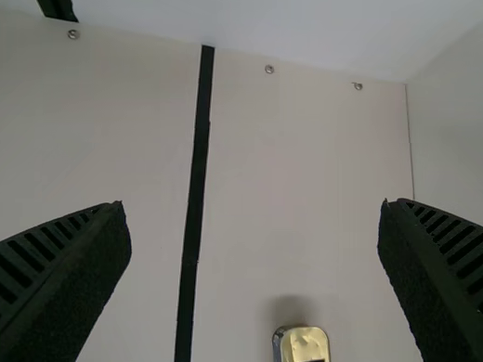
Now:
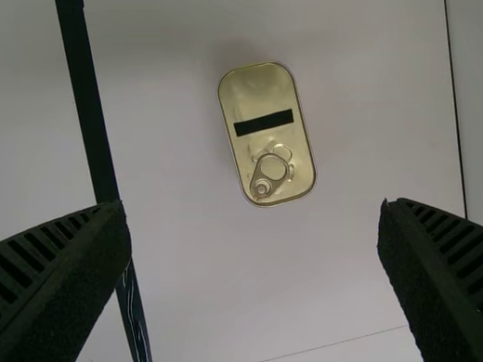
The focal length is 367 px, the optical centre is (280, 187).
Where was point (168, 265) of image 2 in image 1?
out of view
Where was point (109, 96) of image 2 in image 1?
[200, 323]
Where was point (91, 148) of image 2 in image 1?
[178, 360]
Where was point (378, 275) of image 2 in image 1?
out of view
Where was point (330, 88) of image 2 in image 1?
[344, 335]
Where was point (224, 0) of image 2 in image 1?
[285, 268]
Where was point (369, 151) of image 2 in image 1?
out of view
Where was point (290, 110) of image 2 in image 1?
[323, 360]
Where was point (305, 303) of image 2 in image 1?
out of view
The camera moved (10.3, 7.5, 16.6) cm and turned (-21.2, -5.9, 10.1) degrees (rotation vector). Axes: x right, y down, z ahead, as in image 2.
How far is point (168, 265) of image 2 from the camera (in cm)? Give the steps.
In image 1: out of view, so can't triangulate
Depth by eye ~ 30.2 cm
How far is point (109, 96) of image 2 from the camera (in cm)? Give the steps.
In image 1: (200, 323)
Lens distortion: small
With the camera's turn undone = (200, 323) rotated by (21.2, 5.9, -10.1) degrees = (255, 189)
Shift in x = 255 - 109 = 146 px
Pixels from centre = 255 - 280 = -25 px
Depth = (focal length * move right - pixels from centre * move ahead) / shift = (367 * 10.3 - (-25) * 16.6) / 146 = (3780.1 - (-415)) / 146 = 4195.1 / 146 = 28.7 cm
